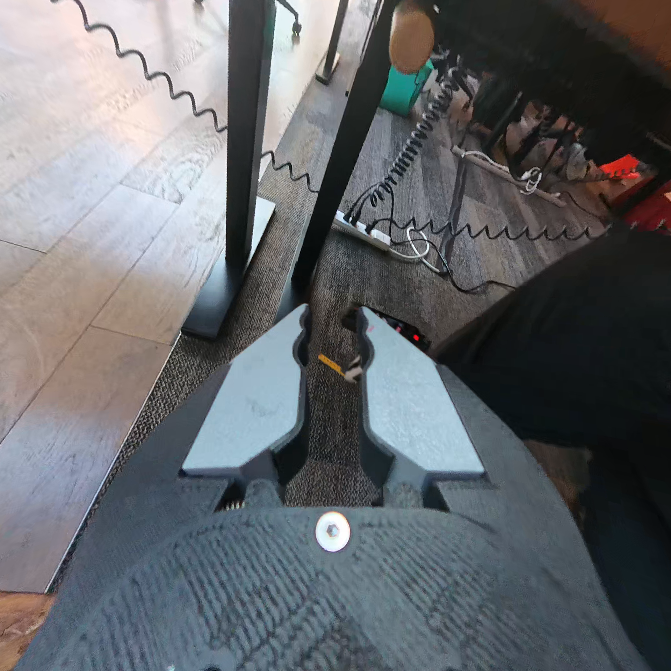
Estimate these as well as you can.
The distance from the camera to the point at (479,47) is 0.161 meters.
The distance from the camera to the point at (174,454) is 0.066 meters.
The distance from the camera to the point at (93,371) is 0.554 meters.
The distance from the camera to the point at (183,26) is 1.501 meters.
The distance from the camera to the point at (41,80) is 0.921 meters.
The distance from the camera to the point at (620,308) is 0.264 meters.
